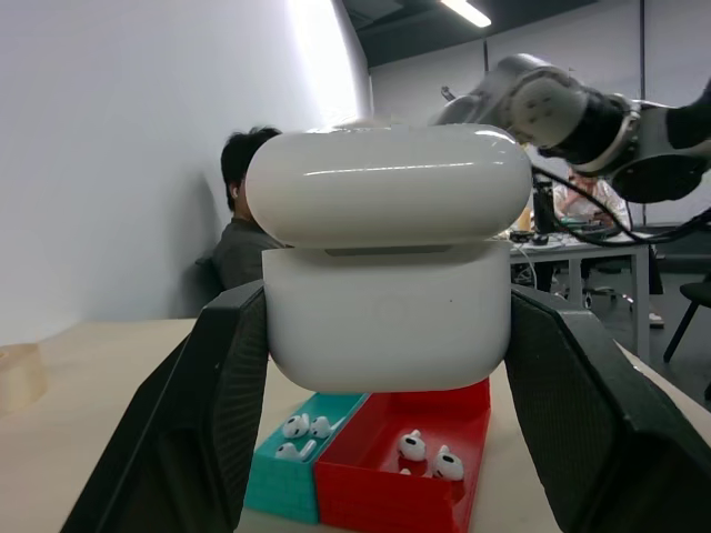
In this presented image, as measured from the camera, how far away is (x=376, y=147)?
0.076m

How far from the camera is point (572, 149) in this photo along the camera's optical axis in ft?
1.151

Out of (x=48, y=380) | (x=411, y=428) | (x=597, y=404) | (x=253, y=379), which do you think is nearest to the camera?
(x=597, y=404)

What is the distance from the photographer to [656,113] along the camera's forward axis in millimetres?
328

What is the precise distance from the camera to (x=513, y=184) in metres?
0.074

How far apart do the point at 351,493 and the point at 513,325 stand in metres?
0.186

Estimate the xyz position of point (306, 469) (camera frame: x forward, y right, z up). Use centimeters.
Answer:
(24.3, -2.6, -11.0)

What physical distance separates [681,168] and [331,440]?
1.057 feet

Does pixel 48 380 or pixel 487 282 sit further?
pixel 48 380

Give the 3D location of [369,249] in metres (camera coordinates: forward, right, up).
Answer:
(0.084, 0.003, 0.004)

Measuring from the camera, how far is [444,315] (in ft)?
0.274

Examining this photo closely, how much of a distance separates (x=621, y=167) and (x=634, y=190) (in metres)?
0.023

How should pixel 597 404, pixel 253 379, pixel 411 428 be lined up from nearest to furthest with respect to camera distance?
pixel 597 404
pixel 253 379
pixel 411 428

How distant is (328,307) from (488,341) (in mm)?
32

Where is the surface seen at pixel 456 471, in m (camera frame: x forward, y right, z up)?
(0.240, 0.057, -0.110)

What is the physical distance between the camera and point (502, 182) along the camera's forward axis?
7.3cm

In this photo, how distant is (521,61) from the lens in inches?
13.25

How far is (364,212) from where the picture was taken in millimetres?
75

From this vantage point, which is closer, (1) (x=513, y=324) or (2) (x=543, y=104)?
(1) (x=513, y=324)

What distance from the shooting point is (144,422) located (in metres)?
0.061

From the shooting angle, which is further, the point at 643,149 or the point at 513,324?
the point at 643,149

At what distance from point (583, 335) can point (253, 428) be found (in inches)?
2.32

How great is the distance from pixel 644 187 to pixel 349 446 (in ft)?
1.001
